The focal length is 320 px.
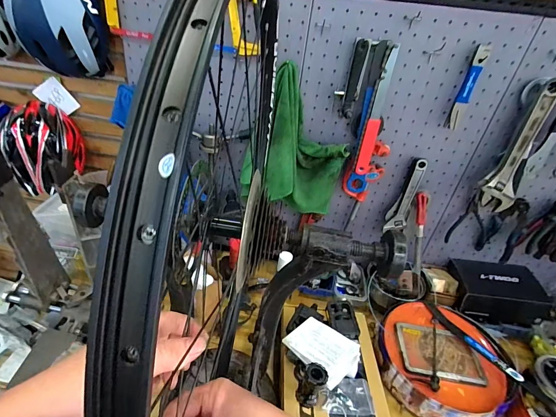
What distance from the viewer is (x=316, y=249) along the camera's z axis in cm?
38.2

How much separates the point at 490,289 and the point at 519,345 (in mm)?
235

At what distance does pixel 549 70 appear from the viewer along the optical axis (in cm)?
71.8

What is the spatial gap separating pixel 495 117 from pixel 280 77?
0.503m

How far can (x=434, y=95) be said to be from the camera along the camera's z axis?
77.1 cm

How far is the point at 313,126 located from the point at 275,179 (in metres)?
0.169

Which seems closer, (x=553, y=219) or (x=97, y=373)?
(x=97, y=373)

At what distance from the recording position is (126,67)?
0.805 metres

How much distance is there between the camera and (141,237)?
0.134 m

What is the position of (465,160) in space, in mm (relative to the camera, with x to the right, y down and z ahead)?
(466, -121, 845)

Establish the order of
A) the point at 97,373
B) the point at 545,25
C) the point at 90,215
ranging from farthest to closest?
the point at 545,25 > the point at 90,215 > the point at 97,373

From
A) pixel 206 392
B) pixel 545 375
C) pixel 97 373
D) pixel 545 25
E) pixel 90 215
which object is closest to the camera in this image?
pixel 97 373

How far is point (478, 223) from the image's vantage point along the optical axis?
926 millimetres

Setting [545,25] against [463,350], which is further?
[463,350]

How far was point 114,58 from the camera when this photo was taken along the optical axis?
82.8 cm

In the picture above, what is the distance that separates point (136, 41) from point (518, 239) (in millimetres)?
1102

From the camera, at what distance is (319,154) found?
2.685 feet

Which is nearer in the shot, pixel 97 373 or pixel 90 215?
pixel 97 373

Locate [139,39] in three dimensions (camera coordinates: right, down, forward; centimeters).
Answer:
(-34.2, -41.5, 76.7)

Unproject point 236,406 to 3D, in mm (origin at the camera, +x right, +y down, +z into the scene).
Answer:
(-38, 177, 286)

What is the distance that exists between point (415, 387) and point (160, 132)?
795 millimetres

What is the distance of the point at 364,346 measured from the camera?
0.809 m

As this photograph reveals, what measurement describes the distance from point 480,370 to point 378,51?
76.6 cm
